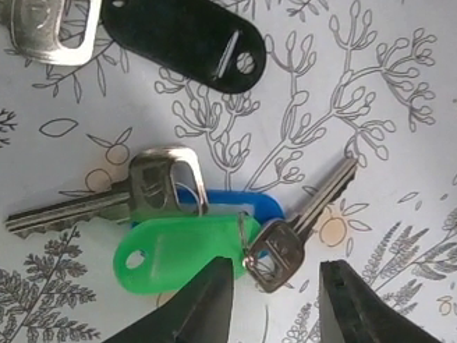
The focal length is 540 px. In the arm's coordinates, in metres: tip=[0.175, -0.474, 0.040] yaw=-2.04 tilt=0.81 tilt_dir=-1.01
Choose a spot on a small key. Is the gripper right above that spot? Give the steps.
Small key: at (280, 239)
Where the gripper would land: (244, 255)
Offset right in the picture ≈ 0.014 m
Offset up in the picture ≈ 0.004 m
Picture right, in the arm's axes = (cos(yaw), sin(yaw)) = (cos(-2.04), sin(-2.04)) = (-0.452, -0.892)
Picture up, in the arm's axes = (-sin(yaw), cos(yaw)) = (0.892, -0.452)
Move = offset right × picture right + offset up × picture up = 0.014 × (-0.452, -0.892) + 0.004 × (0.892, -0.452) = (-0.003, -0.014) m
Target = tip + move = (0.175, -0.474) + (-0.003, -0.014) = (0.172, -0.488) m
Length of the move = √((-0.003)² + (-0.014)²) = 0.014 m
Lined up (within 0.02 m)? 0.014 < 0.02, so yes
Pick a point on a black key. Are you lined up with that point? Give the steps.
Black key: at (163, 23)
Where the gripper would land: (244, 255)
Offset right in the picture ≈ -0.021 m
Offset up in the picture ≈ 0.067 m
Picture right, in the arm's axes = (cos(yaw), sin(yaw)) = (cos(-2.04), sin(-2.04)) = (-0.452, -0.892)
Picture up, in the arm's axes = (-sin(yaw), cos(yaw)) = (0.892, -0.452)
Move = offset right × picture right + offset up × picture up = -0.021 × (-0.452, -0.892) + 0.067 × (0.892, -0.452) = (0.069, -0.012) m
Target = tip + move = (0.175, -0.474) + (0.069, -0.012) = (0.244, -0.486) m
Length of the move = √(0.069² + (-0.012)²) = 0.070 m
Lined up (within 0.02 m)? 0.070 ≥ 0.02, so no
